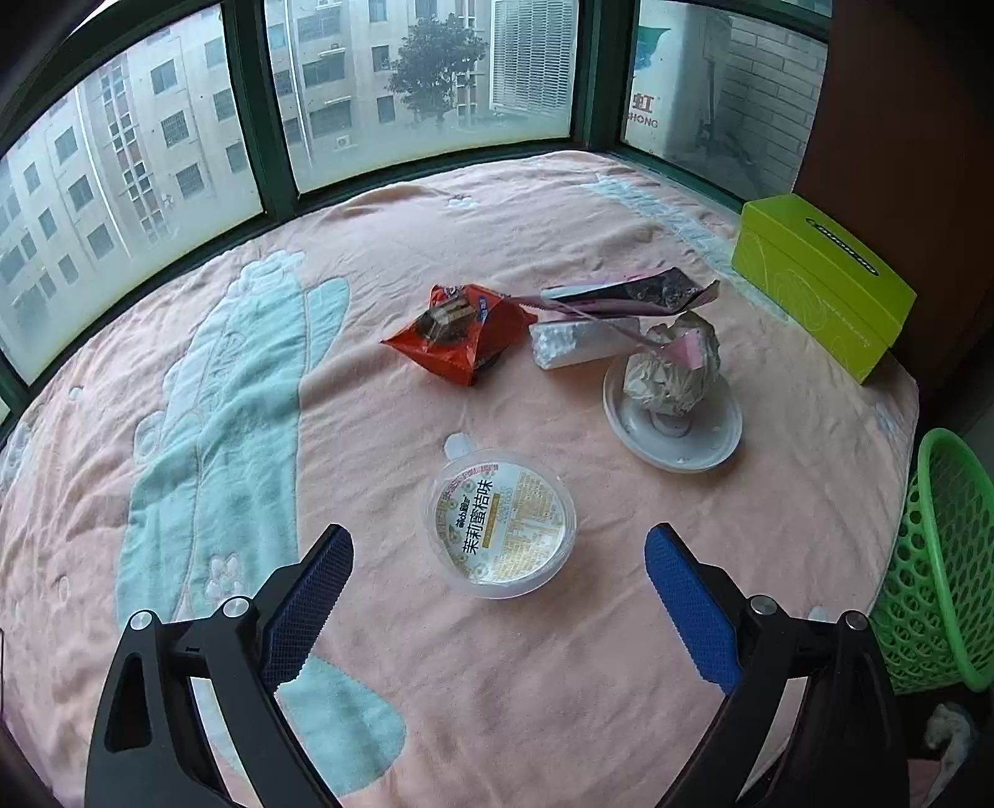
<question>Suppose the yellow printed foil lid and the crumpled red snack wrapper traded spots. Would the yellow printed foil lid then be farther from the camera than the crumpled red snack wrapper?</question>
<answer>yes</answer>
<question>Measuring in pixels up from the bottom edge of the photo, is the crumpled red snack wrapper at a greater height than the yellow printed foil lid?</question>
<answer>yes</answer>
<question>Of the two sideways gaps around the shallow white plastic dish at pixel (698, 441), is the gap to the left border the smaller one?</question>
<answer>no</answer>
